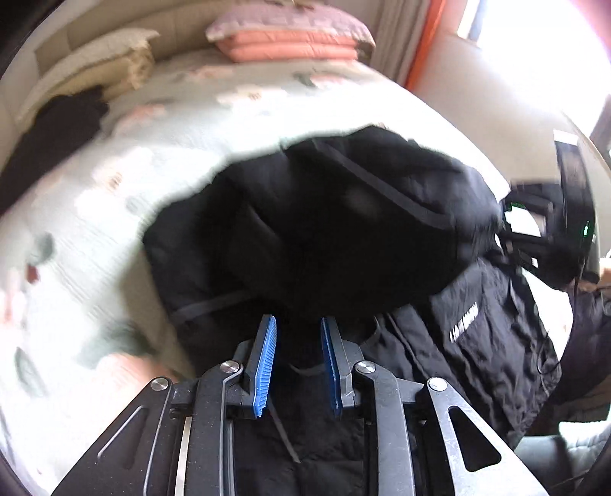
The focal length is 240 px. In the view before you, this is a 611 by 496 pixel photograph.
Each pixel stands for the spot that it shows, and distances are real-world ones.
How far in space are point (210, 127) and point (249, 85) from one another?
27.8cm

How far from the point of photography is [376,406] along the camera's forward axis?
58mm

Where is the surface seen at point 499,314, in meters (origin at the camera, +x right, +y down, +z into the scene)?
(0.306, 0.084, 0.263)

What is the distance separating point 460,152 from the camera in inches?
20.76

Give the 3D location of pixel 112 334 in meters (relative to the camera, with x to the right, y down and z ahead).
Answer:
(-0.244, 0.096, 0.222)

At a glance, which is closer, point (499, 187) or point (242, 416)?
point (242, 416)

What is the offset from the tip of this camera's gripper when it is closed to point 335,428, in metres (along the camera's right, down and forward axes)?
(0.033, 0.131, 0.058)

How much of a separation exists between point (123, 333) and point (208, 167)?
0.296m

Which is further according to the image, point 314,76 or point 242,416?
point 314,76

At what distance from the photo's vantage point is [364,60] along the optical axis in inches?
47.67

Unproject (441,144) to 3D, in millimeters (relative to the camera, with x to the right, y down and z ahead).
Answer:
(394, -326, 524)

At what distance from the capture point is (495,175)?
1.705 ft

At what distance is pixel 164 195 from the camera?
33.0 centimetres

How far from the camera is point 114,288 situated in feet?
0.822

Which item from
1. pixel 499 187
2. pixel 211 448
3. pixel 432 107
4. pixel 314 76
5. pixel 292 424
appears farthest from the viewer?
pixel 432 107

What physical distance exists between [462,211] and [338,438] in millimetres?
227

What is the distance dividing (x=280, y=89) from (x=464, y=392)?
791 millimetres

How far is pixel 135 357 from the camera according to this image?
0.211m

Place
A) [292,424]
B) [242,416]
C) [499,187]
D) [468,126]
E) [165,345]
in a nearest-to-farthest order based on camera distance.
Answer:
[242,416]
[292,424]
[165,345]
[499,187]
[468,126]

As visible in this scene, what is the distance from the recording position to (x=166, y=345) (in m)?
0.222

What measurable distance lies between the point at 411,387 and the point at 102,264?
0.392m

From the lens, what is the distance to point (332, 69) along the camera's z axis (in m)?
0.728

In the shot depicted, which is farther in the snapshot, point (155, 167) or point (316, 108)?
point (316, 108)

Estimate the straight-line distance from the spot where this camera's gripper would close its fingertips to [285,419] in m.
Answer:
0.134

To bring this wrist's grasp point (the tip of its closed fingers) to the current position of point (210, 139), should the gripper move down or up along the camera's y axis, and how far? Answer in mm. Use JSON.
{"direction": "up", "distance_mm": 279}

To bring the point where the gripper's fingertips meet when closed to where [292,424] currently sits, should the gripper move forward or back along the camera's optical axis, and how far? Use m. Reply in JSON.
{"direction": "forward", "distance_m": 0.058}

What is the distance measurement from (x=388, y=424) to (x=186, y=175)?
1.385ft
